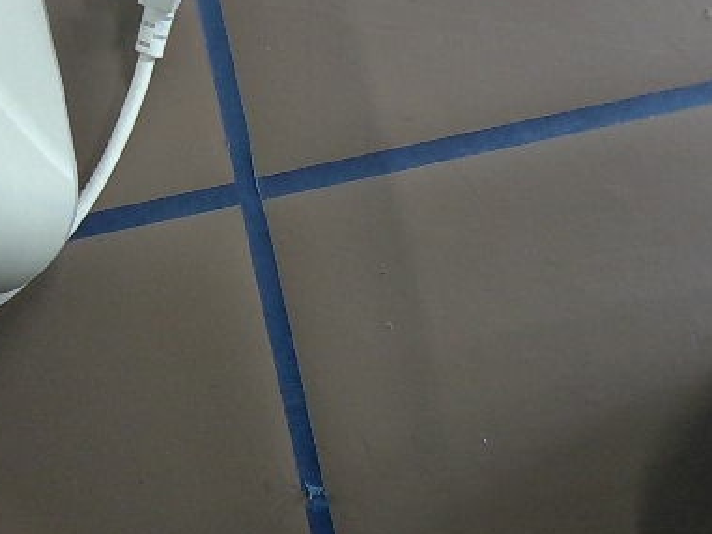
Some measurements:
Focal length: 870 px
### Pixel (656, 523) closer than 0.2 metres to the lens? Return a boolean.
false

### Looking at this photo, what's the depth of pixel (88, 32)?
0.367 metres

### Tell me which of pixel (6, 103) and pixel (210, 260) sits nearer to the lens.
pixel (6, 103)

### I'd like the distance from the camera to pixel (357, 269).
0.375 metres

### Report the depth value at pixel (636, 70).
0.372 metres

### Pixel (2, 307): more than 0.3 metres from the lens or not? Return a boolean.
true

